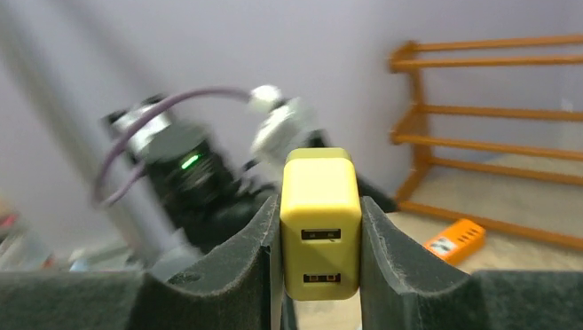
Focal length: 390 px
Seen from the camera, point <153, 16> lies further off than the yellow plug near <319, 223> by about 55.6 centimetres.
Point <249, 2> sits 69.2 centimetres from the camera.
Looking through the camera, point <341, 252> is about 12.0 centimetres away.
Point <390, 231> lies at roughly 10.3 centimetres from the camera.
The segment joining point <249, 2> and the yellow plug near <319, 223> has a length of 65.7 centimetres.
